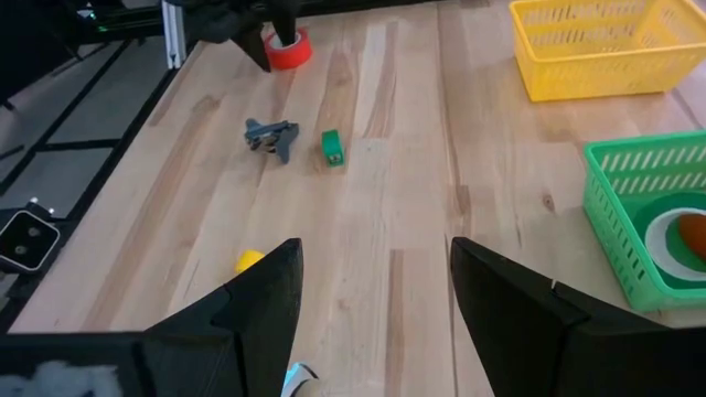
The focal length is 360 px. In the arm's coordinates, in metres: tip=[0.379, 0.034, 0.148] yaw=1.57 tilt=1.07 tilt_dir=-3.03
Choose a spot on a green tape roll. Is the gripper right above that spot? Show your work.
Green tape roll: at (680, 200)
Going straight down, the gripper lands at: (418, 382)
Error right in the image ≈ 0.178 m
Error up in the image ≈ 0.088 m
Image right, in the arm's axes = (cos(yaw), sin(yaw)) = (cos(1.57), sin(1.57)) = (0.001, 1.000)
Image up, in the arm's axes = (-sin(yaw), cos(yaw)) = (-1.000, 0.001)
Move = error right * image right + error up * image up = 0.178 * (0.001, 1.000) + 0.088 * (-1.000, 0.001) = (-0.088, 0.178) m
Goal = tip + move = (0.379, 0.034) + (-0.088, 0.178) = (0.291, 0.212) m
Distance to move = sqrt((-0.088)^2 + 0.178^2) = 0.199 m
Lined up (within 0.02 m)? 0.199 >= 0.02, so no
